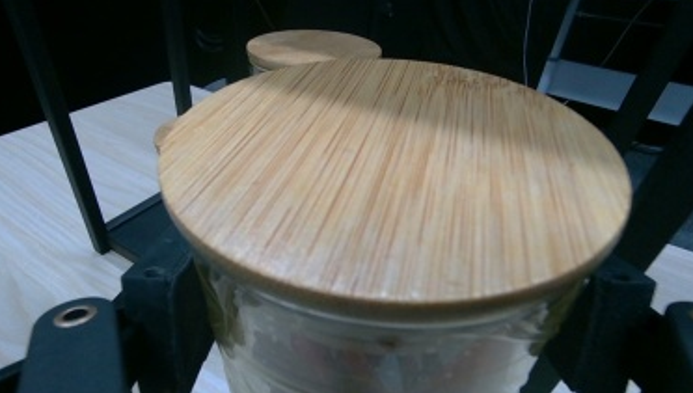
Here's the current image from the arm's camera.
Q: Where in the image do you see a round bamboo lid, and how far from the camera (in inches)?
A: (392, 174), 2.3 in
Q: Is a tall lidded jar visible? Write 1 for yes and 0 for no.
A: 1
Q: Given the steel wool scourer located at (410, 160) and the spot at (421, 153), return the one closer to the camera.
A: Not in view.
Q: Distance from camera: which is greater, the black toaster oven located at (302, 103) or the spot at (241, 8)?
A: No black toaster oven visible.
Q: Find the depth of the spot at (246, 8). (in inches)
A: 62.2
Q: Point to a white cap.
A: White cap not found.
